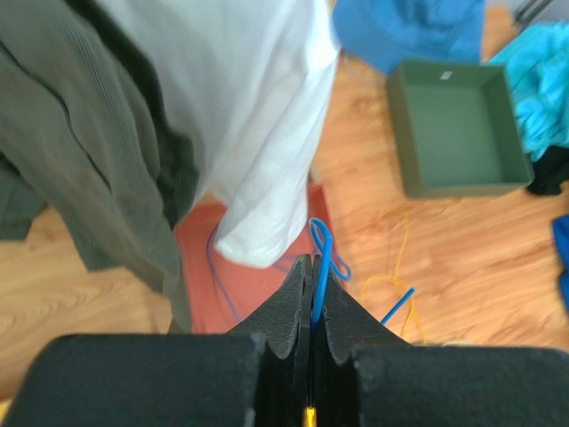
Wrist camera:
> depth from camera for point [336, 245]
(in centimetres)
I'd estimate 52 centimetres.
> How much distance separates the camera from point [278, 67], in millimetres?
Looks like 135 millimetres.
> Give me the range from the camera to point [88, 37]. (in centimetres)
About 10 centimetres.
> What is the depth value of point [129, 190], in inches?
Around 6 inches.
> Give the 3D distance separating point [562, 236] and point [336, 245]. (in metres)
They're about 0.38 metres apart.
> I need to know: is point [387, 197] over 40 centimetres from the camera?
yes
